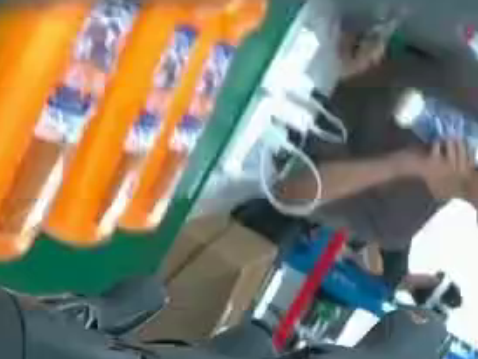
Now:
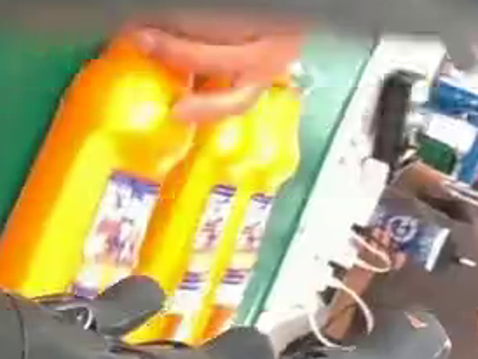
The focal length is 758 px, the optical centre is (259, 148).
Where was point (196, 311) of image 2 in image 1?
[147, 151]
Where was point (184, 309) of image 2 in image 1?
[135, 147]
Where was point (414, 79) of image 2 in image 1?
out of view
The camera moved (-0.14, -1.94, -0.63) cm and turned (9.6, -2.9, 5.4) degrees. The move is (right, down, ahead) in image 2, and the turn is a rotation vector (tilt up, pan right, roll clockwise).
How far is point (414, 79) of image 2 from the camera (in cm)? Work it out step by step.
Match in image 1: out of view, so can't triangulate
Depth by eye ≈ 123.0 cm
